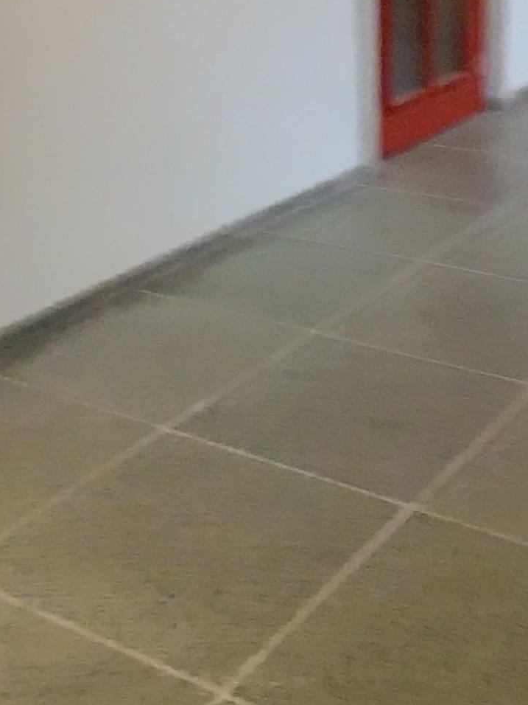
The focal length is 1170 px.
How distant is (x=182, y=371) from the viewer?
125 inches

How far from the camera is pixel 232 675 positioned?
206 cm

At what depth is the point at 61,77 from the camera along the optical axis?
135 inches

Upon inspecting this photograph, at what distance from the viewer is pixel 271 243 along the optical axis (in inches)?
161

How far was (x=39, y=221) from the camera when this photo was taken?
3484 millimetres

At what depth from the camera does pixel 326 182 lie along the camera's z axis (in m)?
4.71

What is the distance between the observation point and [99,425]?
2909mm

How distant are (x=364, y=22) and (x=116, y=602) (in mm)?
3252

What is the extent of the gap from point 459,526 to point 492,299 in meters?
1.25

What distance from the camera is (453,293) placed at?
3.59 m

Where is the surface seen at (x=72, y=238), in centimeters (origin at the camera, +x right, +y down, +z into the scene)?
(-59, -35, 362)

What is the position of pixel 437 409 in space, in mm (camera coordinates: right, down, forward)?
(429, 141, 2905)

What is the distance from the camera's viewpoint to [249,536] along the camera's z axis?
245 centimetres

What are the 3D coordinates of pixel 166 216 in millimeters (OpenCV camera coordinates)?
(-332, -463, 3975)
